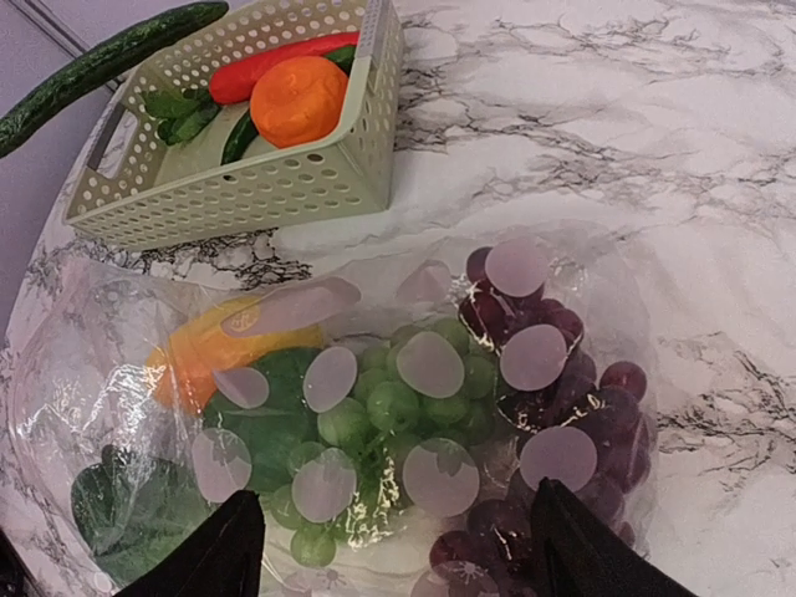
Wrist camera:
**If I pad the canvas so the cucumber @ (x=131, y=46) ends up centred, which side needs the extra padding, right or left? Format: JSON**
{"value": "left"}

**In the picture, is moving to the cucumber from the centre a move towards or away from the right edge? Format: JSON**
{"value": "away from"}

**With x growing to the right, is centre_x minus the basket @ (x=169, y=195)'s x greater than zero? Format: JSON**
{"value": "yes"}

**Is there more horizontal room between the basket @ (x=169, y=195) and the right edge of the photo than between it and the left edge? Format: JSON**
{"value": "yes"}

